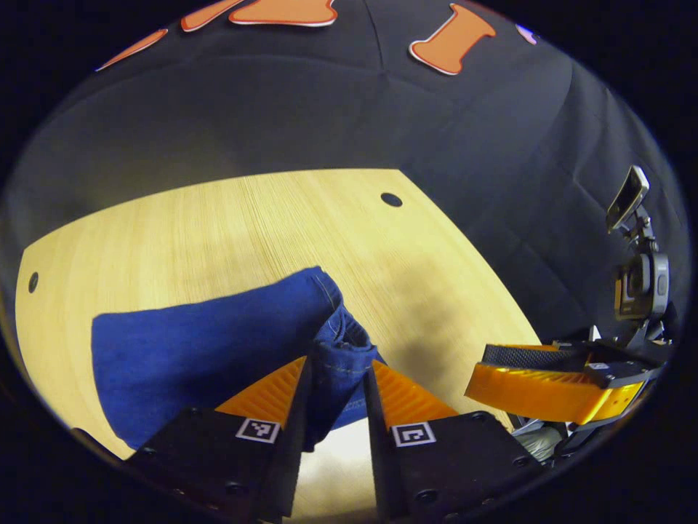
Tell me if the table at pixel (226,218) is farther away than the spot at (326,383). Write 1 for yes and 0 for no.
1
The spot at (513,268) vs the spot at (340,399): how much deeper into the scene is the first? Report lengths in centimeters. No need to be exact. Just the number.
71
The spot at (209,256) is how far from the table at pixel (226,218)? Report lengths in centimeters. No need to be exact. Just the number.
9
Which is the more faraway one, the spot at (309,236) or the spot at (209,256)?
spot at (309,236)
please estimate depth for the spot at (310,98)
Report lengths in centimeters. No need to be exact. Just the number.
28
